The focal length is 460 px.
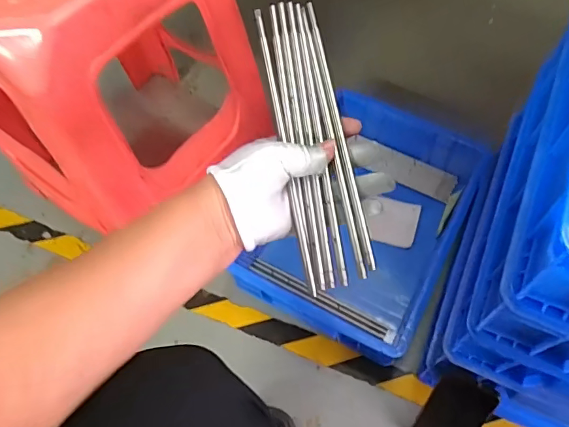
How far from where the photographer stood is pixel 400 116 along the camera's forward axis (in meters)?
0.784

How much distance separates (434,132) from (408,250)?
0.213 m

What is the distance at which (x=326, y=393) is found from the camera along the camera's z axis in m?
0.710

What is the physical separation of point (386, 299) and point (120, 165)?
0.463m

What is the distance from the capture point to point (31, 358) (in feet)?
0.905

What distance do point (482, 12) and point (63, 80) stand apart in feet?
3.325

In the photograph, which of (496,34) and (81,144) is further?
(496,34)

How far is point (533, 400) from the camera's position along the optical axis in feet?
1.629

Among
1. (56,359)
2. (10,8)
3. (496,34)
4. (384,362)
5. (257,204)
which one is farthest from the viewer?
(496,34)

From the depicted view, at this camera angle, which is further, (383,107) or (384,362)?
(383,107)

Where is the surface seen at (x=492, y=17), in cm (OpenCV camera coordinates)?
(51.7, -48.4, 107.7)

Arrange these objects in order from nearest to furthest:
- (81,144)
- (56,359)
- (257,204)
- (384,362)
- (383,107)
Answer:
(56,359)
(257,204)
(81,144)
(384,362)
(383,107)

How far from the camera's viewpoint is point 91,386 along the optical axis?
292 millimetres

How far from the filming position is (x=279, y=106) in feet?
1.287

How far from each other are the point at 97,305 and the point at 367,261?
0.635 feet

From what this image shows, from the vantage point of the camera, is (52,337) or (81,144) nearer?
(52,337)

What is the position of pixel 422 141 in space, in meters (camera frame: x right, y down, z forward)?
(0.254, -0.131, 0.811)

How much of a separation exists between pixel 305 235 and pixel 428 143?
51.2 cm

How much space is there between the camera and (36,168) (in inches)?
28.66

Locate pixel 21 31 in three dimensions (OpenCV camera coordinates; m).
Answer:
(-0.242, -0.170, 0.451)

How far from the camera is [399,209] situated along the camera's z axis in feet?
2.699

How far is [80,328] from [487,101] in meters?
1.145

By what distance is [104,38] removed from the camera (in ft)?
1.662
